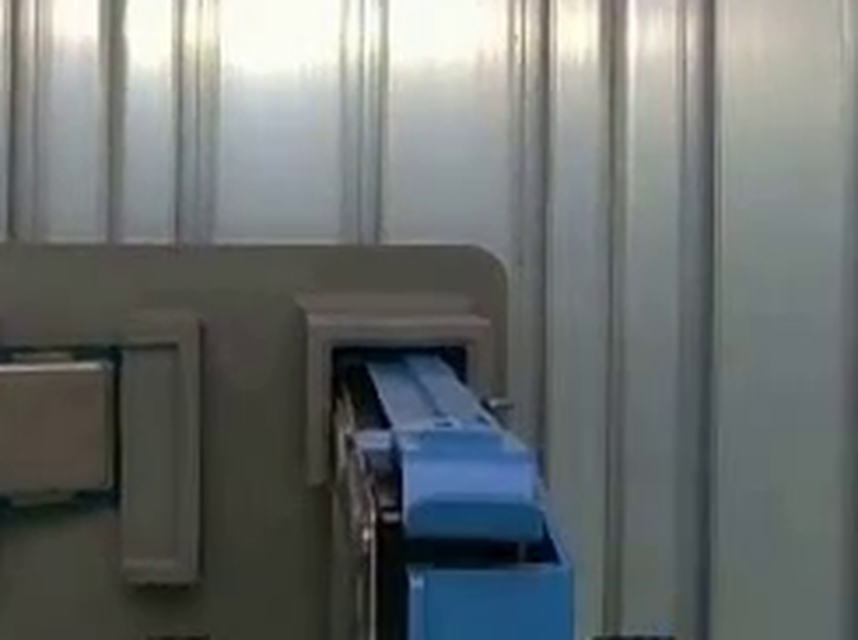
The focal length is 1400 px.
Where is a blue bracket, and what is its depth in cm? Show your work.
Position in the image: (488, 575)
Edge pixels: (408, 575), (561, 558)
Span in pixels = sqrt((561 - 408)^2 + (575 - 558)^2) = 154 px
Actual span ≈ 2.0 cm
Distance = focal length * actual span / span in pixels = 1400 * 2.0 / 154 = 18.2 cm
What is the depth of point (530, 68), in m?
0.34
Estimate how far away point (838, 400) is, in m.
0.33
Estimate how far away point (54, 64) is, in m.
0.33
